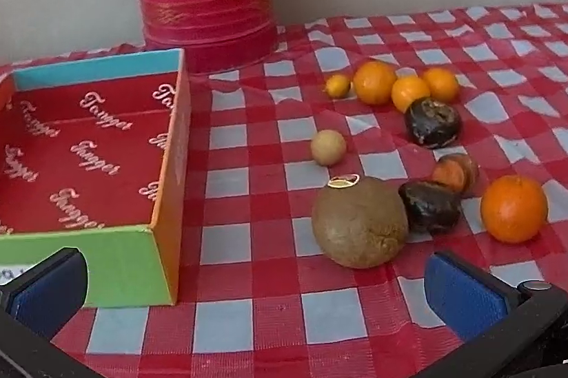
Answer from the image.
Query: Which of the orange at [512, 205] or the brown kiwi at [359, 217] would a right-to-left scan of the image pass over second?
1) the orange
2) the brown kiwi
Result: 2)
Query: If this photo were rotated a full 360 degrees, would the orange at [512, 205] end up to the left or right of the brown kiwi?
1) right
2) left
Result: 1)
